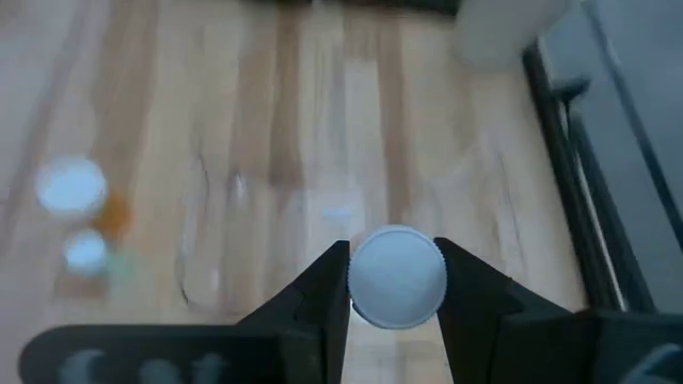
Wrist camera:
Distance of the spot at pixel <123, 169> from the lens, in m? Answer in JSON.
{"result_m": 0.346}
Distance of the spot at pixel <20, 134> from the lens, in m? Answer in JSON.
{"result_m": 0.337}
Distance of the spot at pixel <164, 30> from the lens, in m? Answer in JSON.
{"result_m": 0.421}
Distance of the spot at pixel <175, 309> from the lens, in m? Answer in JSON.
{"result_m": 0.310}
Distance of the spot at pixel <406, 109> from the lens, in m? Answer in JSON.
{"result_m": 0.455}
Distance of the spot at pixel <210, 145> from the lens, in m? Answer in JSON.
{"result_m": 0.377}
